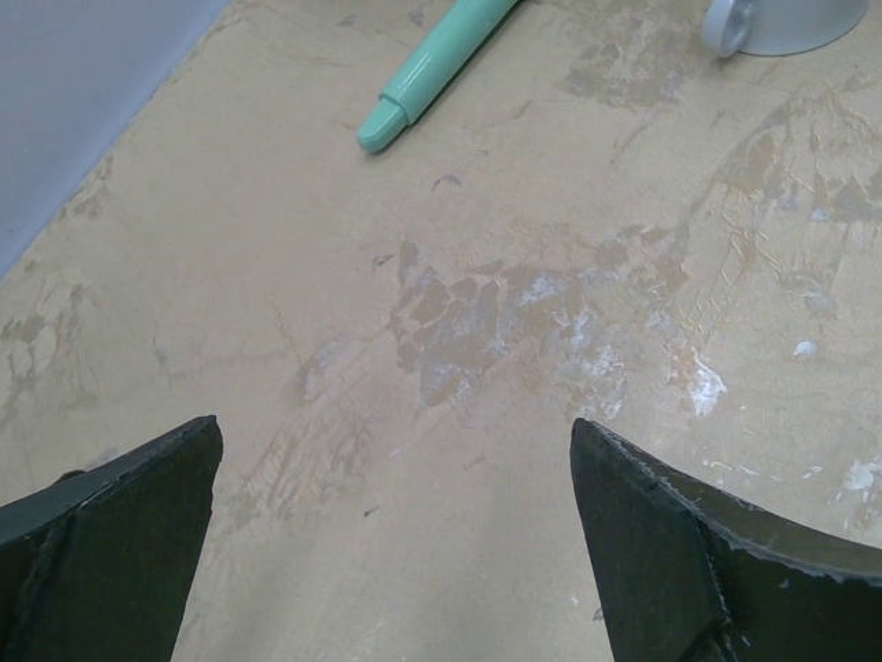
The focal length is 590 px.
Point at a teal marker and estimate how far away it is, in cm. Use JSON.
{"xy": [441, 62], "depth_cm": 41.7}
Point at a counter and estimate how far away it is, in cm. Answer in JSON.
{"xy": [524, 276], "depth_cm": 34.2}
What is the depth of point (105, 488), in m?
0.095
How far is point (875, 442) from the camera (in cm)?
24.7
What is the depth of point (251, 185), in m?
0.464
